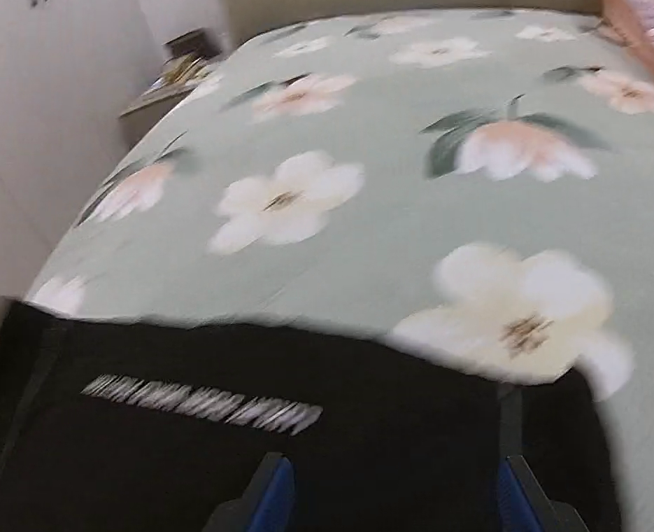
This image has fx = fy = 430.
Query: Find how much deeper the flowered bed @ (399, 223) is than the black garment @ (177, 470) in this image.
Result: 15.3 cm
Query: Find how much deeper the spot at pixel (576, 214) is than the spot at pixel (271, 417) in this image.
Result: 8.5 cm
Query: Find how much deeper the spot at pixel (70, 412) is than the spot at pixel (178, 438) in this image.
Result: 4.8 cm
Query: Find how much deeper the spot at pixel (112, 454) is than the spot at pixel (630, 372) in this image.
Result: 5.5 cm
Query: quick q: the spot at pixel (499, 448) under 10 cm from the cam? (Y/N)
Result: N
Query: what's the real distance the spot at pixel (630, 372) to the flowered bed @ (399, 223)
Result: 27.0 cm
